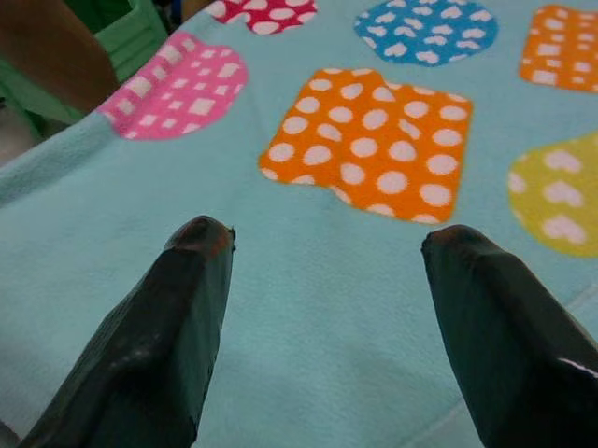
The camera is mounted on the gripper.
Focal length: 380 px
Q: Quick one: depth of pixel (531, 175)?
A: 0.237 m
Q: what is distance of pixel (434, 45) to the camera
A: 0.341 m
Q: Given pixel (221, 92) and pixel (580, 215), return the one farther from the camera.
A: pixel (221, 92)
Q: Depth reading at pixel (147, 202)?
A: 0.243 m
